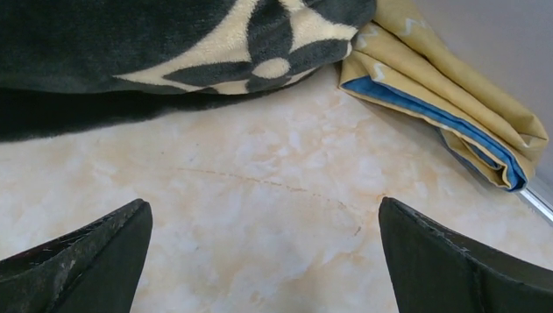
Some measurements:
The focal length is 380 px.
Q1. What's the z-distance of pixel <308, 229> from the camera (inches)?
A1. Maybe 9.2 inches.

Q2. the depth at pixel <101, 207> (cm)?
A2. The camera is 23.2 centimeters from pixel <101, 207>.

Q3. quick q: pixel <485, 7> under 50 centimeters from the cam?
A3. yes

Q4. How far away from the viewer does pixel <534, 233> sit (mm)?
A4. Its depth is about 239 millimeters.

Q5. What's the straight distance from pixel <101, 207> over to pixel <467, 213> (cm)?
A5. ~23.2 centimeters

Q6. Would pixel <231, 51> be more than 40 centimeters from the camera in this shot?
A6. no

